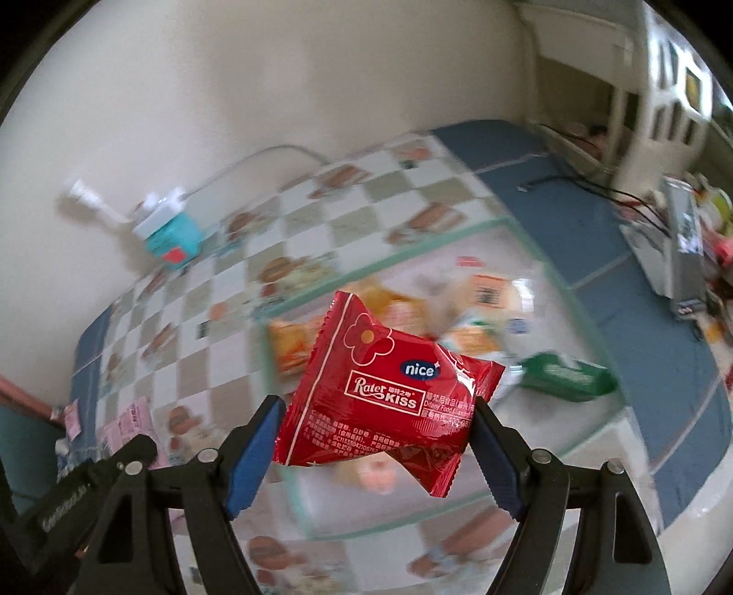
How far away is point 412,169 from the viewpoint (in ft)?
1.252

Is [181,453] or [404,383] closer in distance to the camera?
[404,383]

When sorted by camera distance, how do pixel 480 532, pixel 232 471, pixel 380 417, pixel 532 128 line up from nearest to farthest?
1. pixel 232 471
2. pixel 380 417
3. pixel 480 532
4. pixel 532 128

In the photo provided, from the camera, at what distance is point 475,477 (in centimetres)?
19.3

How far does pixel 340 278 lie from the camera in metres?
0.315

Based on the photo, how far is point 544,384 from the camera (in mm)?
186

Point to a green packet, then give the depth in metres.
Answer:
(568, 375), 0.170 metres

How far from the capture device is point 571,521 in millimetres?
146

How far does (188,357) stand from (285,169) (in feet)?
1.158

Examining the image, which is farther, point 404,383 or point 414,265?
point 414,265

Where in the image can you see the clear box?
(412,247)

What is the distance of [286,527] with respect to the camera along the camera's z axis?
207mm

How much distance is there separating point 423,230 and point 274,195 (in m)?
0.288

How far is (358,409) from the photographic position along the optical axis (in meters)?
0.098

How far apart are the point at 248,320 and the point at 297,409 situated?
0.858 feet

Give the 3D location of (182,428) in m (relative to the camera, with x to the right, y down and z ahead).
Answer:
(-0.242, 0.136, 0.282)

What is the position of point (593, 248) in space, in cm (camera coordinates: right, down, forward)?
(26.7, -8.9, 25.3)

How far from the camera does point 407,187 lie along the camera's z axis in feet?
1.192

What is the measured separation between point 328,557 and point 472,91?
2.344ft
